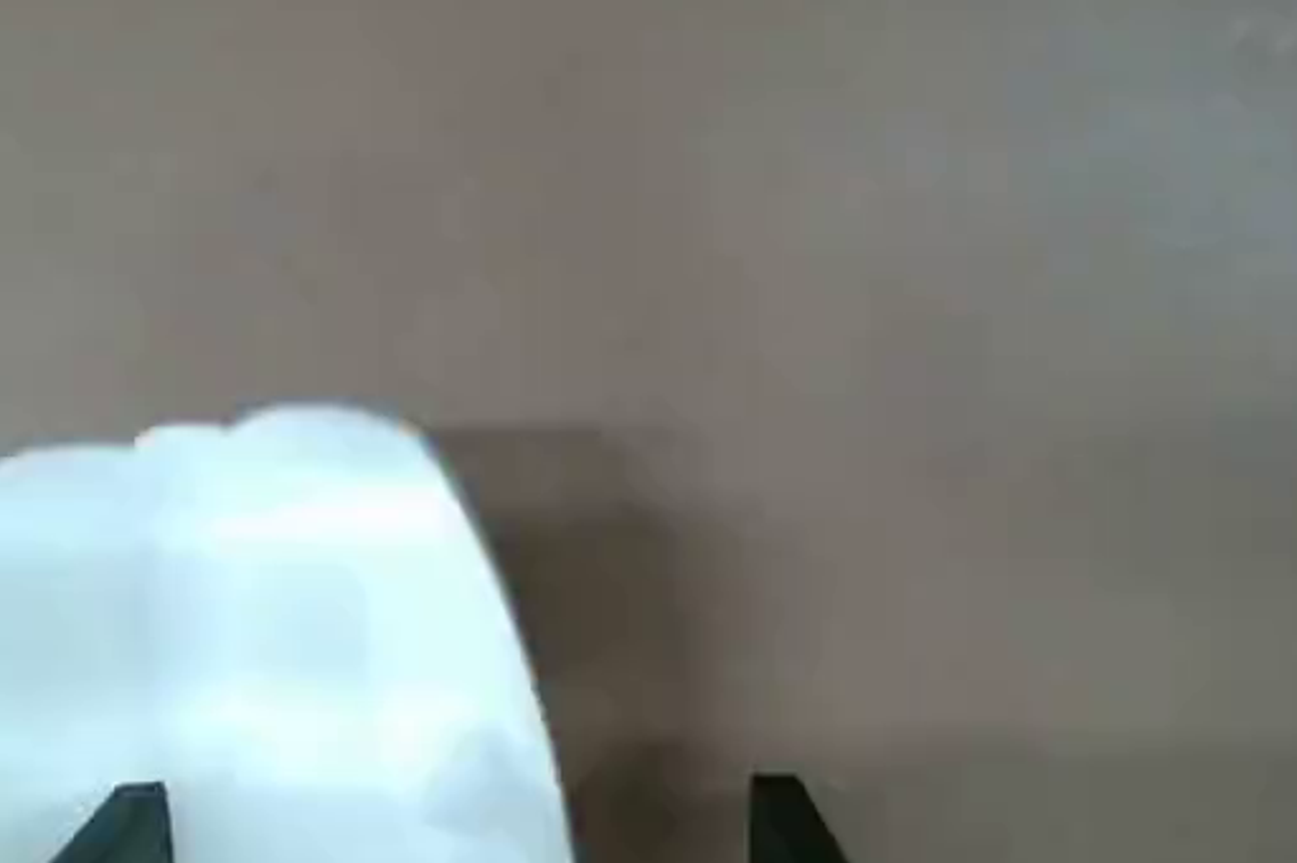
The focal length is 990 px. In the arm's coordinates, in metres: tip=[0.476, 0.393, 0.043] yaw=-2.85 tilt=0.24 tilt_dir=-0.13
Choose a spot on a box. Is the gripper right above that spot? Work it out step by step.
Box: pixel (257, 666)
Spot straight below the gripper: (469, 785)
Error right in the image: about -0.029 m
Error up in the image: about 0.021 m
Image right, in the arm's axes = (cos(yaw), sin(yaw)) = (cos(-2.85), sin(-2.85)) = (-0.958, -0.287)
Image up, in the arm's axes = (-sin(yaw), cos(yaw)) = (0.287, -0.958)
Move = error right * image right + error up * image up = -0.029 * (-0.958, -0.287) + 0.021 * (0.287, -0.958) = (0.034, -0.012) m
Goal = tip + move = (0.476, 0.393) + (0.034, -0.012) = (0.510, 0.381) m
Distance to move = sqrt(0.034^2 + (-0.012)^2) = 0.036 m
Lined up (within 0.02 m)? 0.036 >= 0.02, so no
